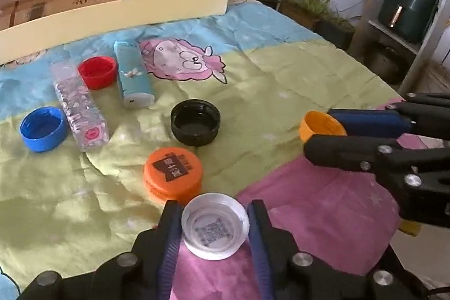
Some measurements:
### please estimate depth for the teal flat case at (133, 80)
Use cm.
18.1cm

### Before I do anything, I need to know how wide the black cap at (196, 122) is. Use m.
0.030m

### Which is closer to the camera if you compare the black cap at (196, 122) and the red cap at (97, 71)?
the black cap

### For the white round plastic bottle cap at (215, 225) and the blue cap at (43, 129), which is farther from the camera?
the blue cap

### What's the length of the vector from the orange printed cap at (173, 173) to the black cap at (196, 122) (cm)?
4.6cm

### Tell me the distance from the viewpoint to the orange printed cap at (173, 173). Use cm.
13.1cm

